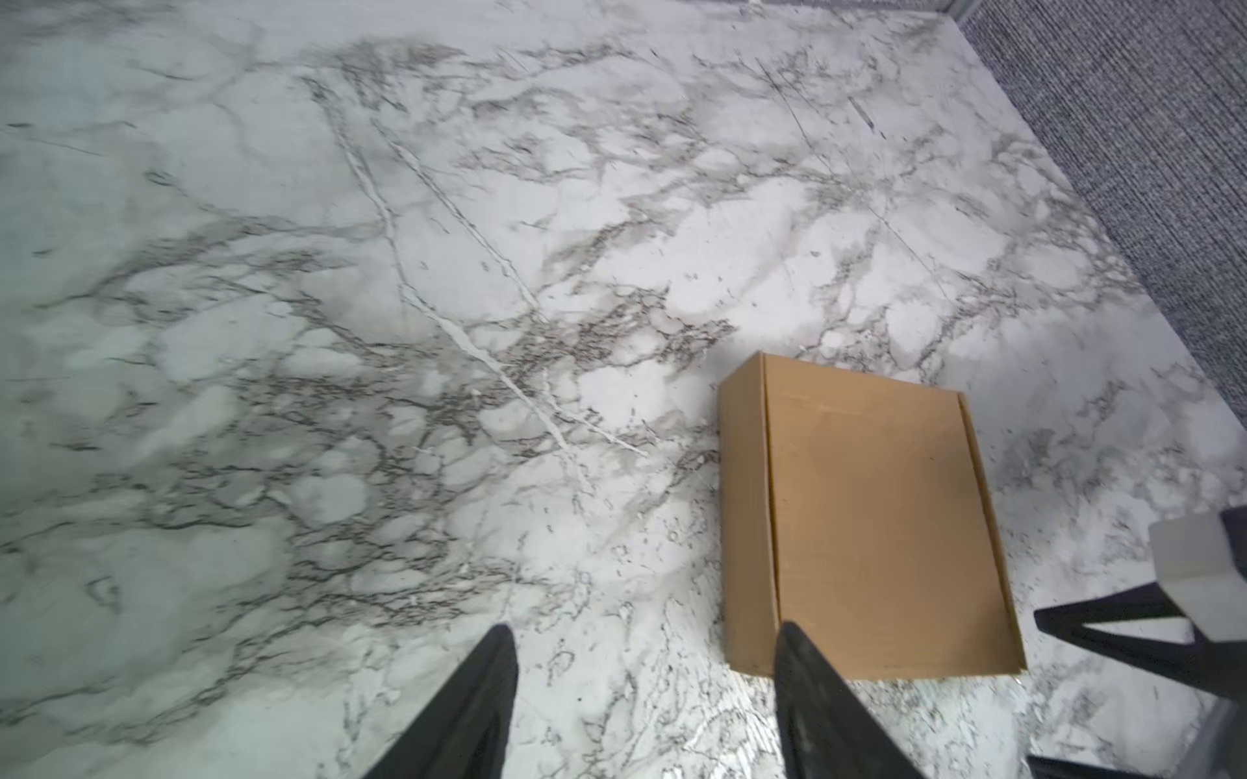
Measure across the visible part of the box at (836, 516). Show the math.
True size ≈ 15.1 cm
Edges: (721, 519), (993, 513)
Size in the image = sqrt((993 - 721)^2 + (519 - 513)^2) = 272 px
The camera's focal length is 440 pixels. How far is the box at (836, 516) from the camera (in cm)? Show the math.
Depth = focal length * true size / size in the image = 440 * 15.1 / 272 = 24.4 cm
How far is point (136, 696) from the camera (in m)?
0.163
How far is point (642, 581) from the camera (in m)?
0.232
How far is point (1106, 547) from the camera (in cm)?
34.5
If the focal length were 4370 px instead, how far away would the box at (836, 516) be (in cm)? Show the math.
Depth = focal length * true size / size in the image = 4370 * 15.1 / 272 = 242.6 cm
